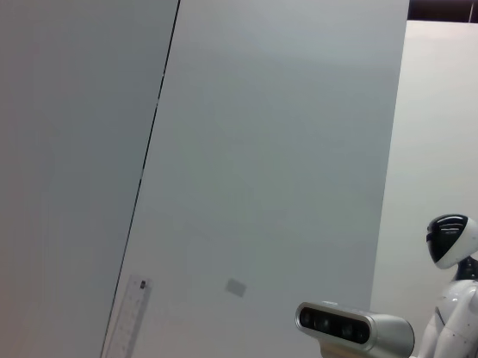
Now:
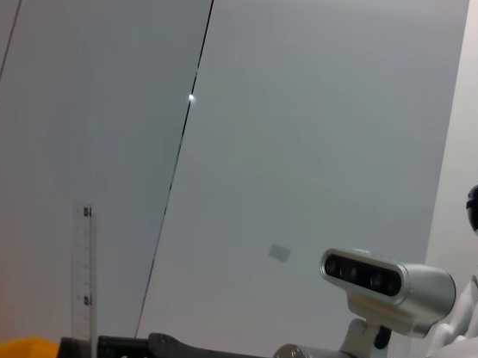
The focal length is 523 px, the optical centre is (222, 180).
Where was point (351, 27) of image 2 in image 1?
[297, 74]
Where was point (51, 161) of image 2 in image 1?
[8, 204]
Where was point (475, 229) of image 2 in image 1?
[436, 261]
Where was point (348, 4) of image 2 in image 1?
[294, 54]
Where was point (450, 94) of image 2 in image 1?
[388, 134]
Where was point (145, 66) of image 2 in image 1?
[103, 112]
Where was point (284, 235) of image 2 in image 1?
[240, 270]
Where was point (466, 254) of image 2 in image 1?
[431, 286]
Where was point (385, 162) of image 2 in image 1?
[332, 198]
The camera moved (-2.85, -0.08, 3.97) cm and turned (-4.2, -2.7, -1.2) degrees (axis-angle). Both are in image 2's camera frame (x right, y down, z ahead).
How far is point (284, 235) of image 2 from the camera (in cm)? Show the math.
In image 1: (240, 270)
Lens distortion: small
Without the rotation = (240, 270) rotated by (4.2, 2.7, 1.2) degrees = (263, 232)
Shift in x = 263 - 284 = -21 px
Pixels from centre = 263 - 222 = 41 px
Depth = (focal length * move right - pixels from centre * move ahead) / shift = (523 * (-2.85) - 41 * 3.97) / (-21) = (-1490.55 - 162.77) / (-21) = -1653.32 / (-21) = 78.7 cm
